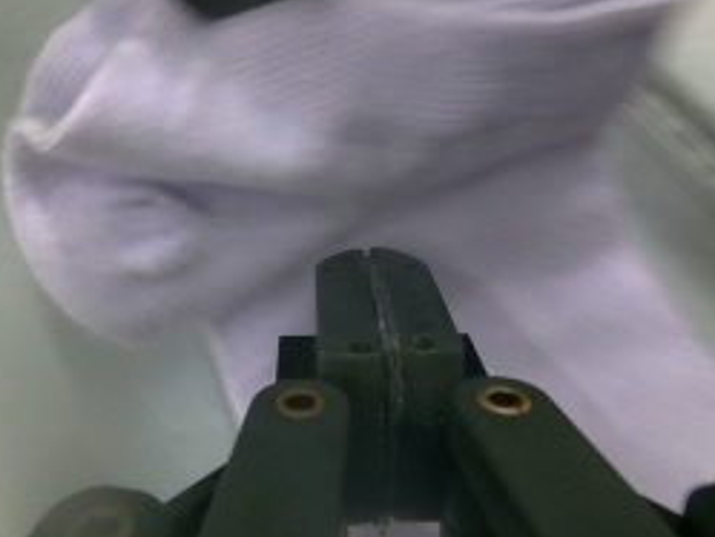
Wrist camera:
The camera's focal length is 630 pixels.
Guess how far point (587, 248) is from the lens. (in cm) 10.7
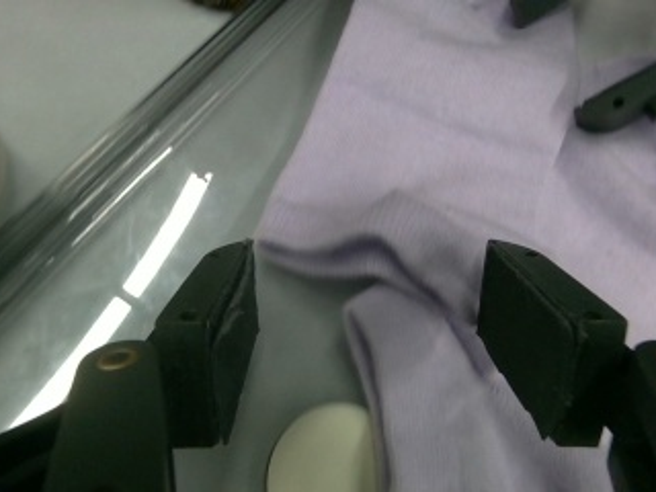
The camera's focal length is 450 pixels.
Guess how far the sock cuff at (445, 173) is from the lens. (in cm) 12.9
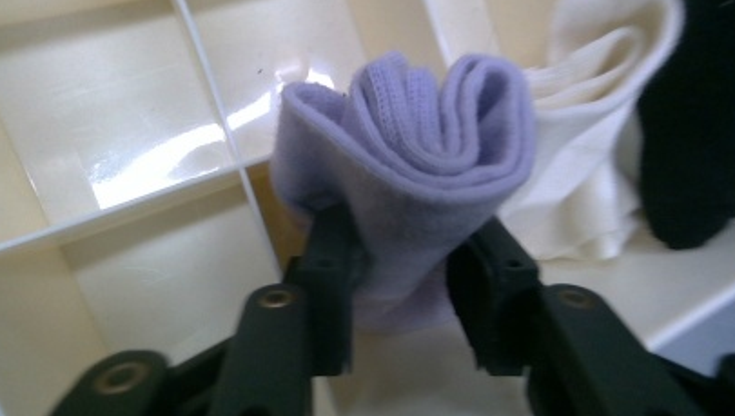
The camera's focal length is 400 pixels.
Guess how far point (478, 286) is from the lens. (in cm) 7.8
